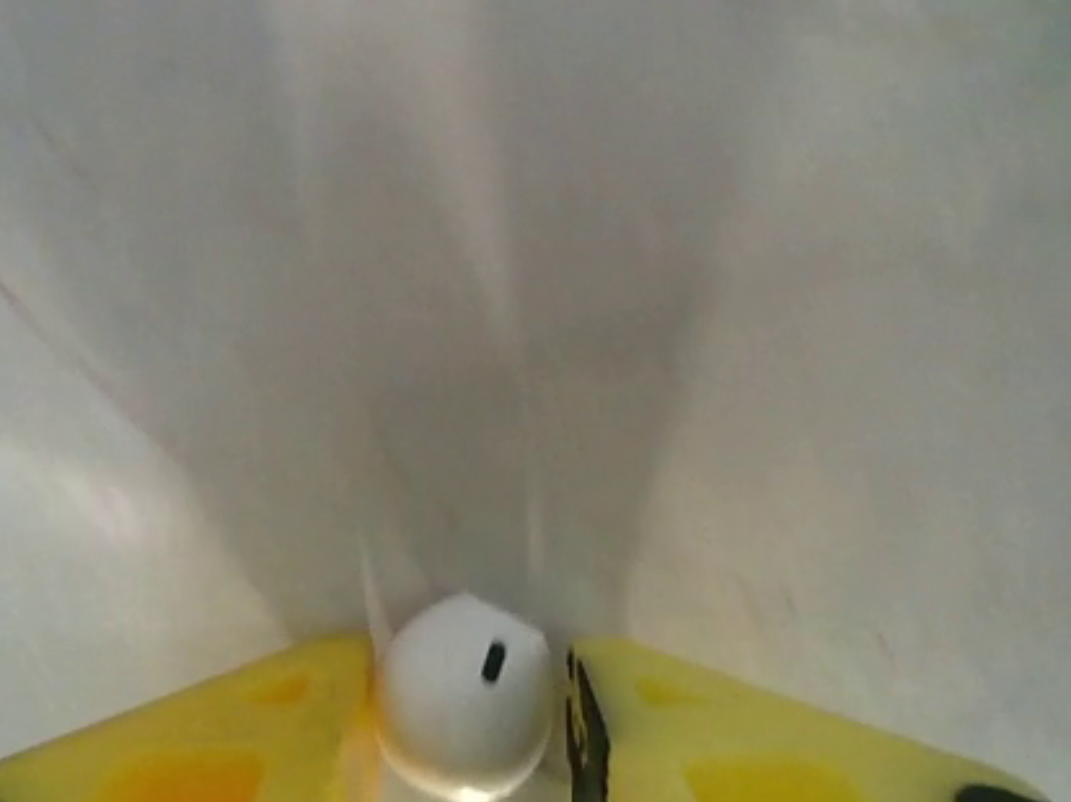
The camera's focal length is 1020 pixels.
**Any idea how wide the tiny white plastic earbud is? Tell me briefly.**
Approximately 16 mm.

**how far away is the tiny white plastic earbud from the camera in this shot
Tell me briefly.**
Depth: 86 mm.

